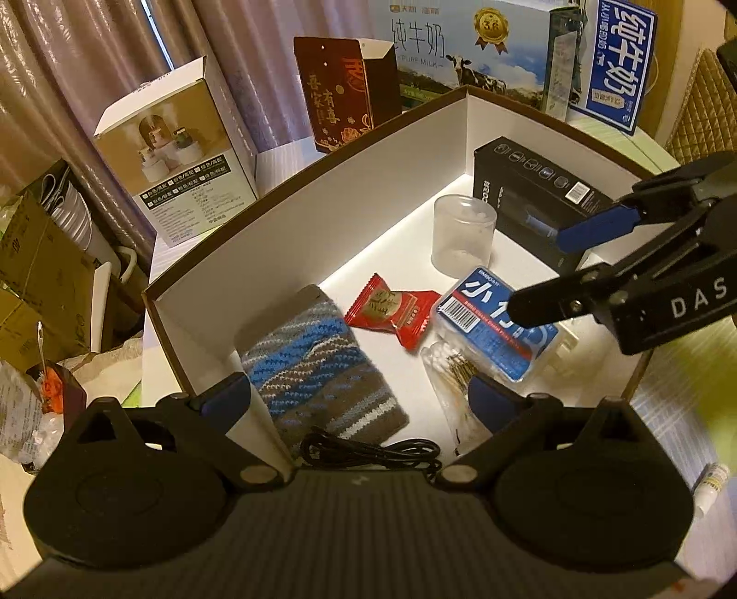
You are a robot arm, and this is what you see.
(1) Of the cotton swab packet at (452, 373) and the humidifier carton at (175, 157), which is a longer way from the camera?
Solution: humidifier carton
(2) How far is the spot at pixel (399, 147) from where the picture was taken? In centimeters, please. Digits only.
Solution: 27.8
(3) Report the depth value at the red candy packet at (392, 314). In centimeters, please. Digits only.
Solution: 25.5
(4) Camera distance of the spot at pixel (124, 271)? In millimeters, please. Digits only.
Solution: 1193
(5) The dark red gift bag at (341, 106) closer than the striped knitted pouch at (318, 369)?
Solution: no
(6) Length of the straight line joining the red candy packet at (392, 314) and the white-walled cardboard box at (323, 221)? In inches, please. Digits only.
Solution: 3.6
